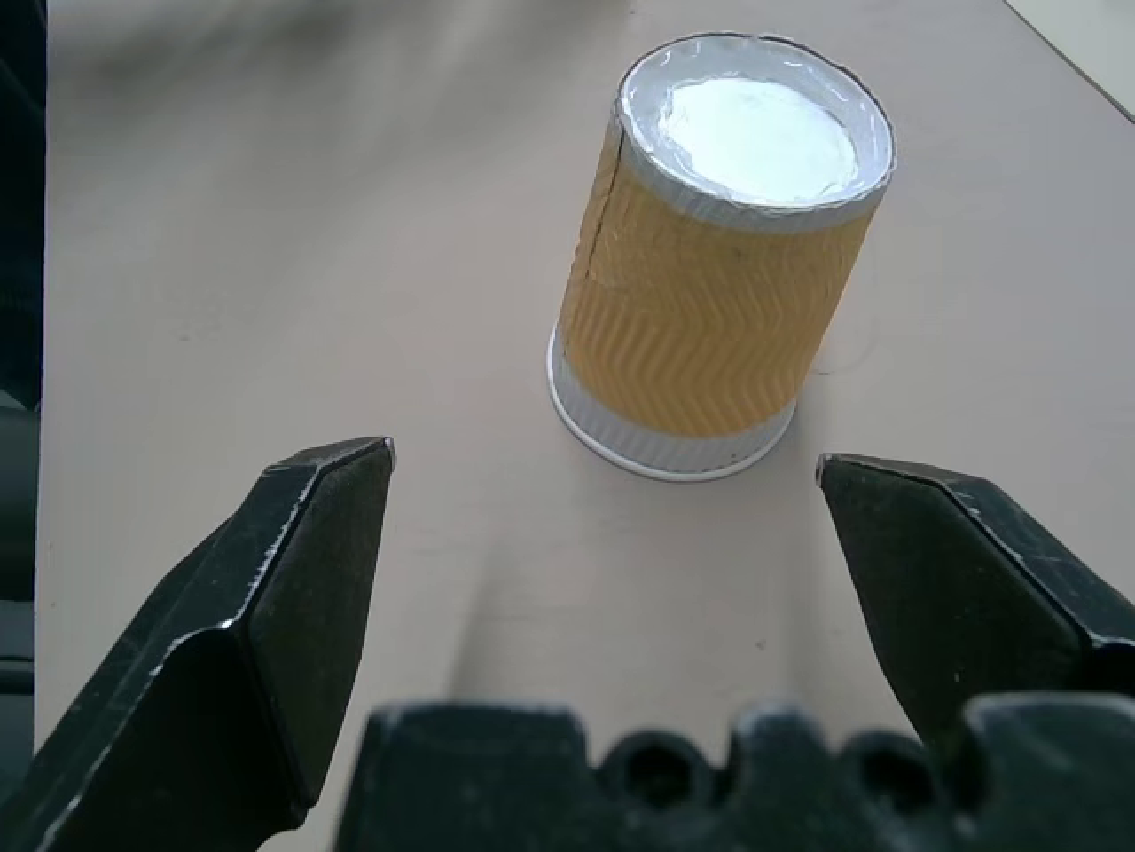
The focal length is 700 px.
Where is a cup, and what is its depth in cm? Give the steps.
Location: (727, 338)
Edges: (617, 465), (791, 42)
Span in pixels = sqrt((791 - 617)^2 + (465 - 42)^2) = 457 px
Real span ≈ 10.0 cm
Depth = focal length * real span / span in pixels = 700 * 10.0 / 457 = 15.3 cm
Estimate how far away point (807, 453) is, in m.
0.182
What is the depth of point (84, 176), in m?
0.217
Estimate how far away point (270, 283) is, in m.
0.200
